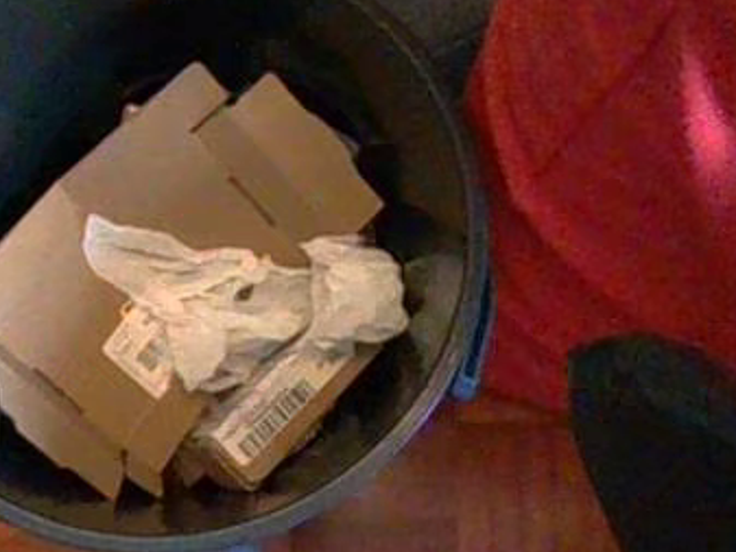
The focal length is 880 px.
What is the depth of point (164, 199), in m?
0.534
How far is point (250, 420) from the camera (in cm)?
51.4
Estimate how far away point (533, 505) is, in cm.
66.5
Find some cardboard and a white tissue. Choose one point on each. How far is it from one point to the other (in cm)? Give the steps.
Cardboard: pixel (247, 173), depth ≈ 51.7 cm
White tissue: pixel (228, 304), depth ≈ 54.0 cm
Gap in the image plane ≈ 7.7 cm
Depth gap = 54.0 - 51.7 = 2.3 cm
Distance = √(gap in the image plane² + depth gap²) = √(7.7² + 2.3²) = 8.0 cm
